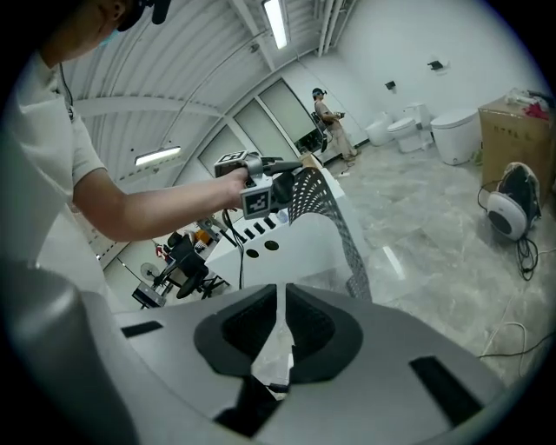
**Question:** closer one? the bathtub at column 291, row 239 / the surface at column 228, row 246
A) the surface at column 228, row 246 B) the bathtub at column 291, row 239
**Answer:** B

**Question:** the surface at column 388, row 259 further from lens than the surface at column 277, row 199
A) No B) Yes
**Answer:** B

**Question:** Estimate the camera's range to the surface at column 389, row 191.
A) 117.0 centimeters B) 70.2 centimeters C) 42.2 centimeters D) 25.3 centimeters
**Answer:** A

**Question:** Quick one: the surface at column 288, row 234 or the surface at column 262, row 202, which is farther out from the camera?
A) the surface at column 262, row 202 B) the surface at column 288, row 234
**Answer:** B

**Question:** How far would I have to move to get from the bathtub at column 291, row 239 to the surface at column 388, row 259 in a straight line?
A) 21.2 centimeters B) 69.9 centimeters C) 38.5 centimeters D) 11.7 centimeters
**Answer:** B

